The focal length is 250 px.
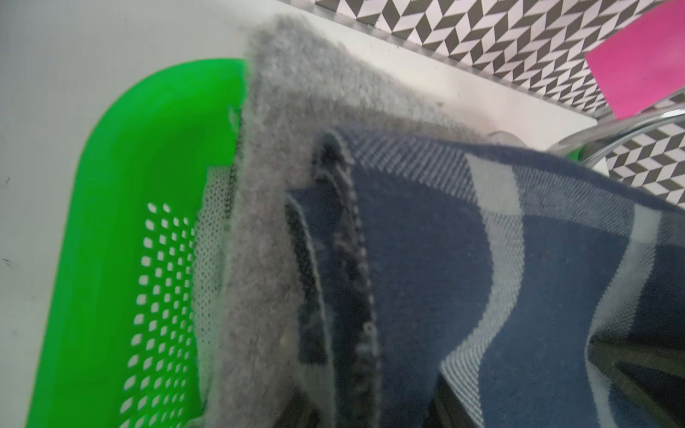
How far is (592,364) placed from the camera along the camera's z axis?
0.136 m

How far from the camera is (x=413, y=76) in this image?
1.114 ft

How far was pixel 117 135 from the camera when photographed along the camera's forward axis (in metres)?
0.095

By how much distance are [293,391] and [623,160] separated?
0.831m

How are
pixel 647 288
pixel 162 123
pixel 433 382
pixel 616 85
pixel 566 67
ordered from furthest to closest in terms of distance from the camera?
pixel 566 67 → pixel 616 85 → pixel 647 288 → pixel 162 123 → pixel 433 382

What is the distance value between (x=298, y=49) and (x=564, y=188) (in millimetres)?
124

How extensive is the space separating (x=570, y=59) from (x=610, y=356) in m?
0.487

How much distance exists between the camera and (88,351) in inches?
3.39

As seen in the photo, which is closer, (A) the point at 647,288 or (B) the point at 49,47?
(A) the point at 647,288

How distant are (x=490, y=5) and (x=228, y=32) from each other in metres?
0.310

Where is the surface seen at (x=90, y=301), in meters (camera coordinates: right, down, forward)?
(-0.084, 0.027, 0.086)

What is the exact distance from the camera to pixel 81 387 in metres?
0.084

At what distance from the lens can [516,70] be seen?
428 millimetres

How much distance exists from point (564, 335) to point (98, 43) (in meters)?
0.347

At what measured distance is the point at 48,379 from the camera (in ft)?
0.252

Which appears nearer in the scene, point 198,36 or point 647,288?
point 647,288

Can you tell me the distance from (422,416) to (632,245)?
15.5 centimetres

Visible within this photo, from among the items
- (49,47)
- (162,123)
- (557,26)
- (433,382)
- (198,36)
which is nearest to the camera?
(433,382)

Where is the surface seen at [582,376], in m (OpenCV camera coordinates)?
(0.129, 0.082, 0.132)

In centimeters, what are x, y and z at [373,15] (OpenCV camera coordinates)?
(3.8, -22.4, 30.9)

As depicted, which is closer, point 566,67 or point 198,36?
point 198,36

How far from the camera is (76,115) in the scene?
7.05 inches

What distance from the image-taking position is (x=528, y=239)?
103 millimetres
